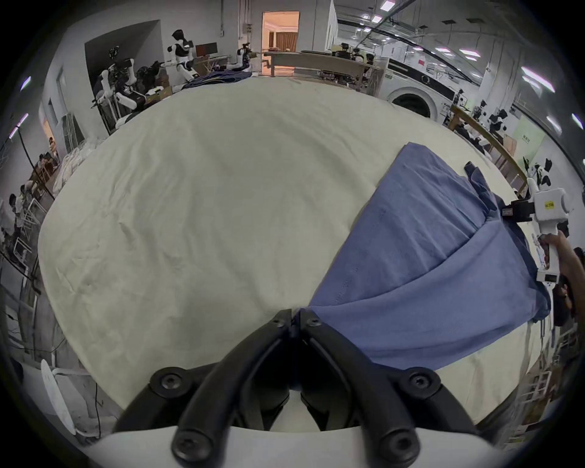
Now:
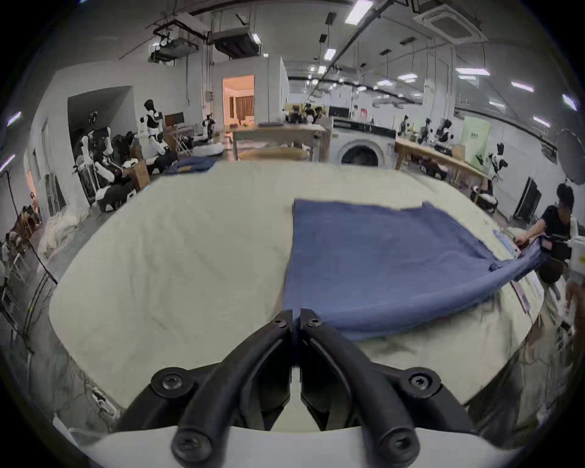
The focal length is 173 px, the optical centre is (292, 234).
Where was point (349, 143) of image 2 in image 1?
[402, 89]
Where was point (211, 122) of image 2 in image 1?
[247, 51]
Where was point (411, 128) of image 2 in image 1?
[463, 104]
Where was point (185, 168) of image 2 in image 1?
[213, 78]
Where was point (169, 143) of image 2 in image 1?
[199, 71]
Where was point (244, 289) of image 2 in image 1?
[259, 186]
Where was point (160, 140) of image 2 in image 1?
[189, 68]
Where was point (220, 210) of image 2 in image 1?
[245, 107]
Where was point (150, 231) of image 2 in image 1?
[156, 129]
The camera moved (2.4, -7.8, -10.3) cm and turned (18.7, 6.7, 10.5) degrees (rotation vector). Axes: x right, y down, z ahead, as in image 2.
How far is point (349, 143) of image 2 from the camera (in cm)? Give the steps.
Match in image 1: (402, 89)
Lens distortion: too large to triangulate
Depth: about 125.0 cm
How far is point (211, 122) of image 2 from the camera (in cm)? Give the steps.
Match in image 1: (247, 51)
Lens distortion: too large to triangulate
Depth: about 279.7 cm
